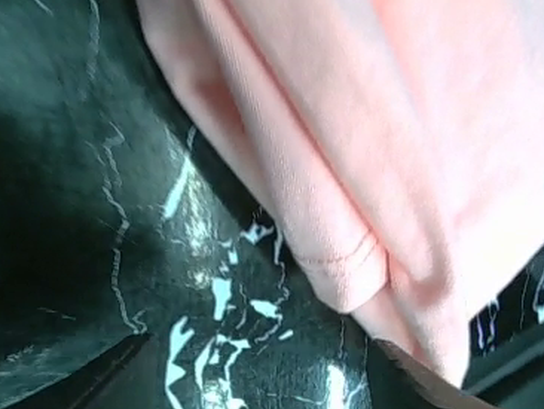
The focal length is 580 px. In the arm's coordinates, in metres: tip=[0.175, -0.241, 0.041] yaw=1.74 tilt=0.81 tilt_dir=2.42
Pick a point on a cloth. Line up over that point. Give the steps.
Cloth: at (416, 87)
Where the gripper would land: (185, 308)
Error right in the image ≈ 0.059 m
Error up in the image ≈ 0.064 m
Image right, in the arm's axes = (cos(yaw), sin(yaw)) = (cos(1.74), sin(1.74)) = (-0.168, 0.986)
Image up, in the arm's axes = (-sin(yaw), cos(yaw)) = (-0.986, -0.168)
Move = error right × image right + error up × image up = 0.059 × (-0.168, 0.986) + 0.064 × (-0.986, -0.168) = (-0.073, 0.047) m
Goal = tip + move = (0.175, -0.241) + (-0.073, 0.047) = (0.102, -0.194) m
Distance to move = √((-0.073)² + 0.047²) = 0.087 m
Lined up before the move (within 0.02 m)? 0.087 ≥ 0.02, so no
